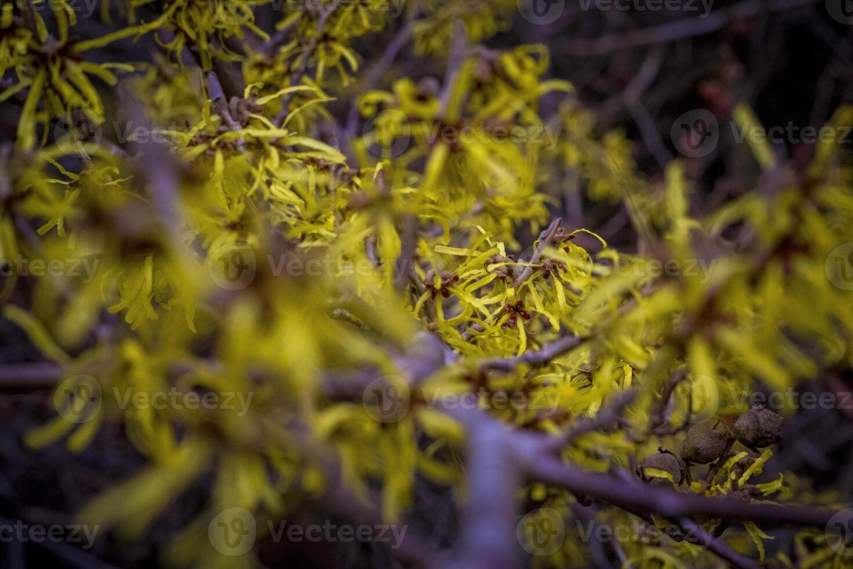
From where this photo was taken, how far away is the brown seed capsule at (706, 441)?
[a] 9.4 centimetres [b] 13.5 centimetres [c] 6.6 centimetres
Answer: [b]
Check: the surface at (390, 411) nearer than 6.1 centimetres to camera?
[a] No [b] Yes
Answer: [a]
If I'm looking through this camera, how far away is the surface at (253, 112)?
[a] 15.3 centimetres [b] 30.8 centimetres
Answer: [a]
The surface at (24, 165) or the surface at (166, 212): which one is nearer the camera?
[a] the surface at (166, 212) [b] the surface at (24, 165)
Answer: [a]
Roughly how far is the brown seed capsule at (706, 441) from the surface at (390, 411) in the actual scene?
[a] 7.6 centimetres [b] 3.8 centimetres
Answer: [a]
